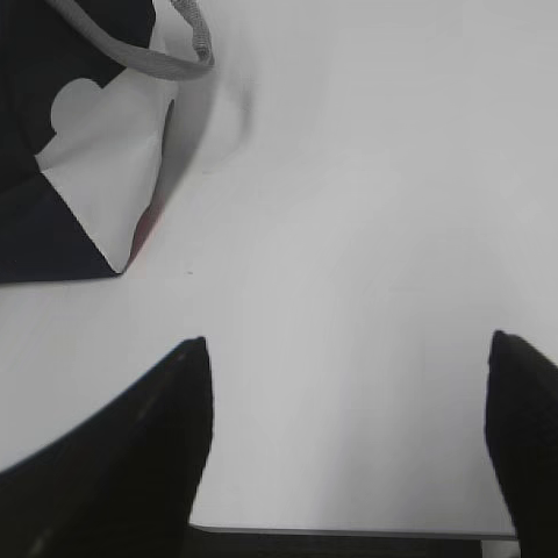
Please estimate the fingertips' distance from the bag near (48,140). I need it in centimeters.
The fingertips are 31.6 centimeters from the bag near (48,140).
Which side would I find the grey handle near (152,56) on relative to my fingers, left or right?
Left, that's it.
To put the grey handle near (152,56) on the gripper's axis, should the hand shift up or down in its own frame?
In gripper coordinates, pointing straight at the grey handle near (152,56) requires the gripper to move up.
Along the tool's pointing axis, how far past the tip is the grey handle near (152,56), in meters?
Roughly 0.286 meters.
